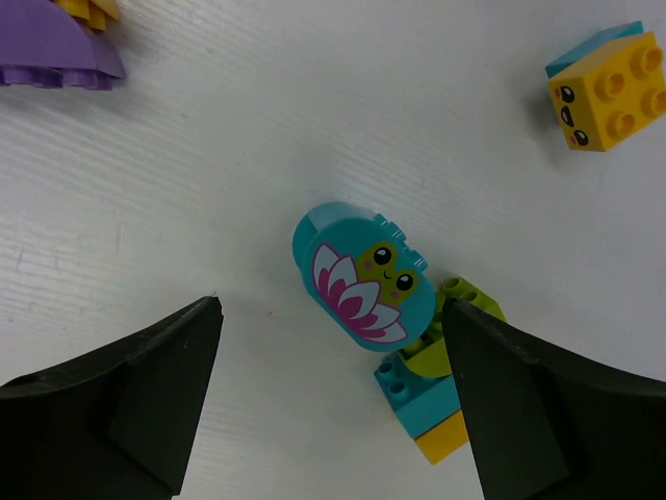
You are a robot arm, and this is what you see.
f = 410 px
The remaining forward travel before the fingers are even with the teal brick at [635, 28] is 9.1 centimeters.
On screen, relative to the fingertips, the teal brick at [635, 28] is higher.
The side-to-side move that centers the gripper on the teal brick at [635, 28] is 12.1 centimeters to the right.
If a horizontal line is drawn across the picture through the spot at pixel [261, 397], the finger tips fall above it.
